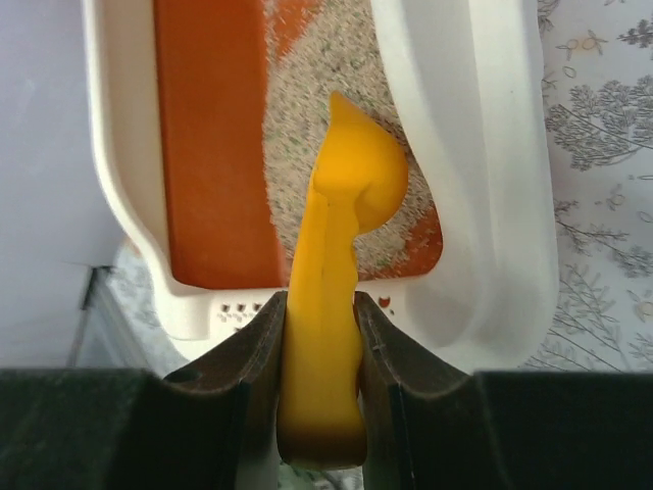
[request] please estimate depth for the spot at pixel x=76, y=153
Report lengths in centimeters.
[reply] 54.4
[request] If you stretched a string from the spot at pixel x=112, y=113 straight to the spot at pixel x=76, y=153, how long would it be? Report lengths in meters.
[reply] 0.332
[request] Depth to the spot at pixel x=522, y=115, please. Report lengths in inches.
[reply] 6.4
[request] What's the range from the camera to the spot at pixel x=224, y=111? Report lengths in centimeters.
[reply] 37.5
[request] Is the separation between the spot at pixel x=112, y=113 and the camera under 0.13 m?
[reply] no
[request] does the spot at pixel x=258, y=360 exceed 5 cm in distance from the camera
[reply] yes
